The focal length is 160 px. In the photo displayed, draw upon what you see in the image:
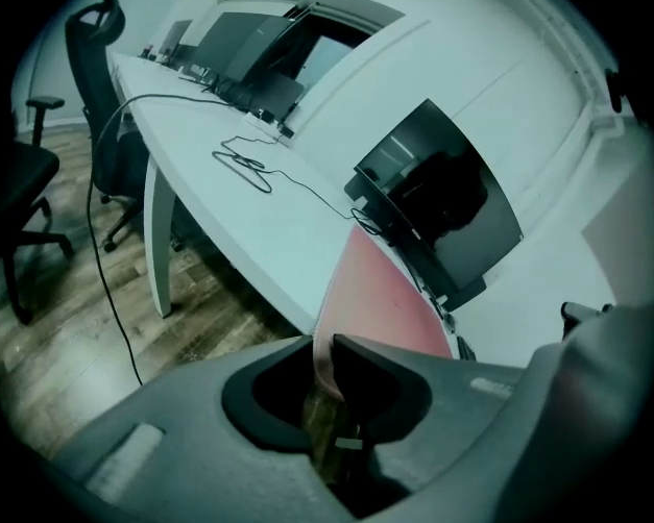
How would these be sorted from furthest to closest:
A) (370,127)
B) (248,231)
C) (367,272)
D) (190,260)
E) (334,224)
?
(190,260), (370,127), (334,224), (367,272), (248,231)

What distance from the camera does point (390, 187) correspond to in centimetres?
46.7

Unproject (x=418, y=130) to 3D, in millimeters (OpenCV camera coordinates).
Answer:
(291, -414, 369)

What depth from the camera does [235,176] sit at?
0.559 feet

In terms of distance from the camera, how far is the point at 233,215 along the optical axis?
0.431ft

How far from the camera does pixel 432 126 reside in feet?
1.146

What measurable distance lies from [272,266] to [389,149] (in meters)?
0.526

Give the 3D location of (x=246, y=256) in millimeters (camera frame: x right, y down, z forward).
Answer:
(-64, -4, 118)

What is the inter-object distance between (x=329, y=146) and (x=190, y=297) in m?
1.012

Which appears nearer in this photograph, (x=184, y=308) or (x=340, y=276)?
(x=340, y=276)

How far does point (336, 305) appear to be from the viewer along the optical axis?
0.486ft

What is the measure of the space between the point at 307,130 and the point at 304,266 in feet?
2.580

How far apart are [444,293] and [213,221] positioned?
2.878 feet

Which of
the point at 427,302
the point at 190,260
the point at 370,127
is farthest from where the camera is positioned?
the point at 190,260

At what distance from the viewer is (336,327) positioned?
0.133 meters

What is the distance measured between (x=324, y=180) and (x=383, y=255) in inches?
14.41

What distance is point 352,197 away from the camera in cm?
60.6

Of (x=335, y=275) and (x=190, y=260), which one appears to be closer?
(x=335, y=275)

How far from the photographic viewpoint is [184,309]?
0.596 metres

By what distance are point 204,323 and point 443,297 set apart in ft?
3.858

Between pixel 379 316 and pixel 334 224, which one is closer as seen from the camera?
pixel 379 316

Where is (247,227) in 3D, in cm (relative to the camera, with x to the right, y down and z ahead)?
(-7.4, -3.2, 13.6)

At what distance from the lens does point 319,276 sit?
0.167 m
